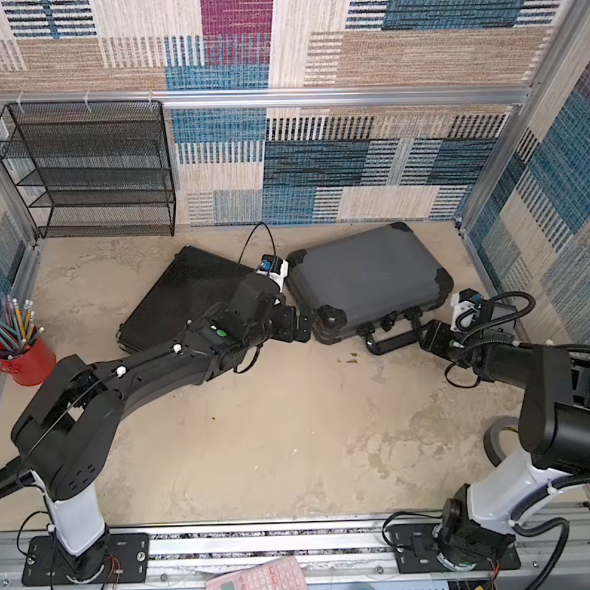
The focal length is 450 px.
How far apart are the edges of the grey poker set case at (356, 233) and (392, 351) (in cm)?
28.4
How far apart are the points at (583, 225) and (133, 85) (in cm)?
92.2
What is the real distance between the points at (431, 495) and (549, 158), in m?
0.714
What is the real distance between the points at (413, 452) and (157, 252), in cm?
74.0
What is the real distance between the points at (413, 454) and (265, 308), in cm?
44.5
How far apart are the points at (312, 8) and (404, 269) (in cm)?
56.5
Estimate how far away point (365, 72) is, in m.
0.939
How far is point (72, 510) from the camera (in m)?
0.555
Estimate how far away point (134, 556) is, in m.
0.747
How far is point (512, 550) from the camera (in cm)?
74.7
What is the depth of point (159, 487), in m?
0.825
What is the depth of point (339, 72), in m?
0.940
